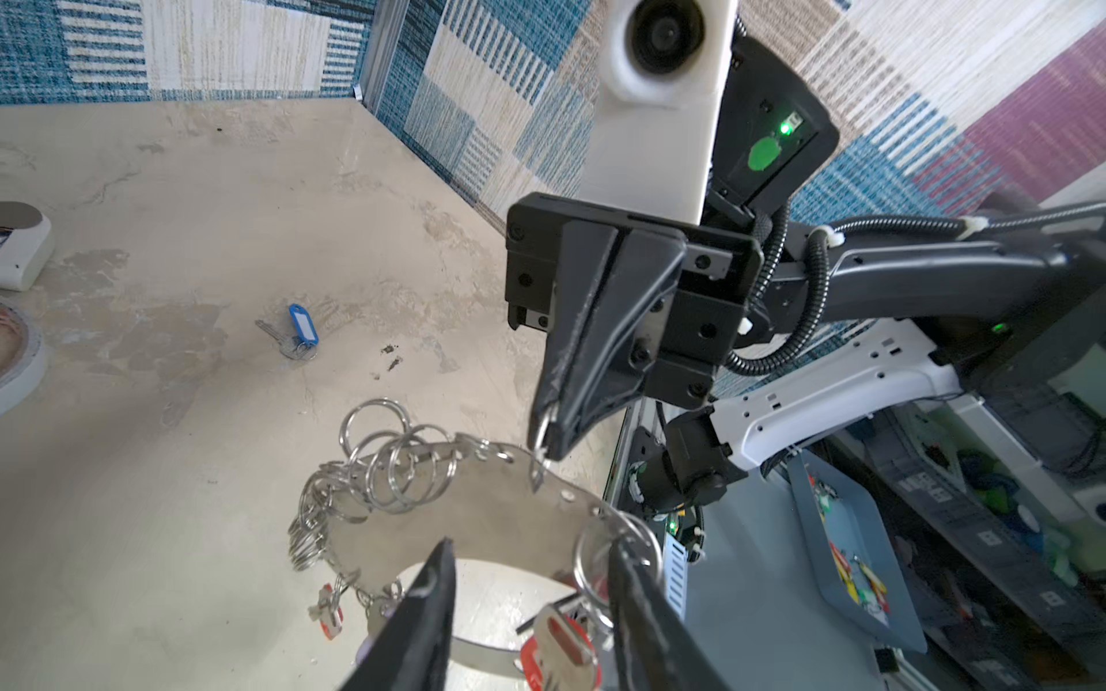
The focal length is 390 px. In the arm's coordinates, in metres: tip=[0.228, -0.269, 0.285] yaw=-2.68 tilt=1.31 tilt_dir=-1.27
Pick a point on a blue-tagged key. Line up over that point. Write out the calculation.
Blue-tagged key: at (305, 327)
Spot straight below the gripper: (318, 688)
Gap right in the picture ≈ -0.108 m
Gap up in the picture ≈ 0.257 m
Picture right, in the arm's axes = (cos(yaw), sin(yaw)) = (cos(-2.68), sin(-2.68)) = (-0.895, -0.445)
Picture up, in the arm's axes = (-sin(yaw), cos(yaw)) = (0.445, -0.895)
Move = gap right × picture right + gap up × picture up = -0.108 × (-0.895, -0.445) + 0.257 × (0.445, -0.895) = (0.211, -0.182) m
Goal = tip + move = (0.228, -0.269) + (0.211, -0.182) = (0.439, -0.451) m
Length of the move = √(0.211² + (-0.182)²) = 0.279 m
Already lined up (within 0.02 m)? 0.279 ≥ 0.02, so no
